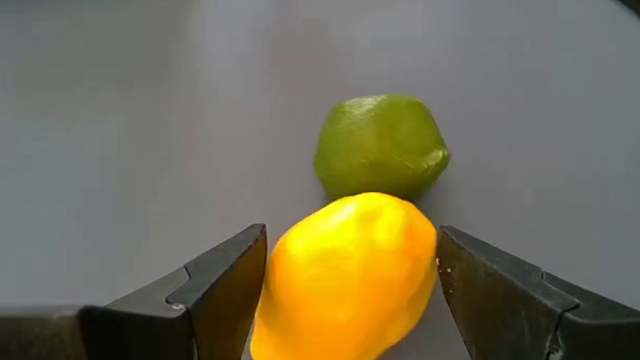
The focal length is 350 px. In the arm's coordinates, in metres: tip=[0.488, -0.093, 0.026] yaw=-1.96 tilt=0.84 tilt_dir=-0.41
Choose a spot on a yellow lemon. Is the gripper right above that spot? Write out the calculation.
Yellow lemon: pixel (346, 281)
Spot straight below the gripper: (355, 239)
Gap right in the picture ≈ -0.004 m
Gap up in the picture ≈ -0.016 m
Picture right, in the arm's axes = (cos(yaw), sin(yaw)) = (cos(-1.96), sin(-1.96)) = (-0.379, -0.925)
Picture up, in the arm's axes = (-sin(yaw), cos(yaw)) = (0.925, -0.379)
Move = gap right × picture right + gap up × picture up = -0.004 × (-0.379, -0.925) + (-0.016) × (0.925, -0.379) = (-0.013, 0.010) m
Goal = tip + move = (0.488, -0.093) + (-0.013, 0.010) = (0.475, -0.083) m
Distance to move = √((-0.013)² + 0.010²) = 0.016 m
Lined up (within 0.02 m)? 0.016 < 0.02, so yes
